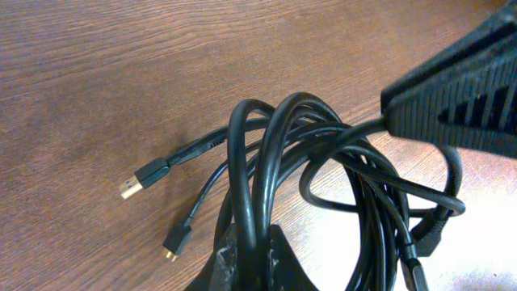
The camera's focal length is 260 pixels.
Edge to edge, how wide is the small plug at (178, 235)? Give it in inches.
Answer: ~0.6 in.
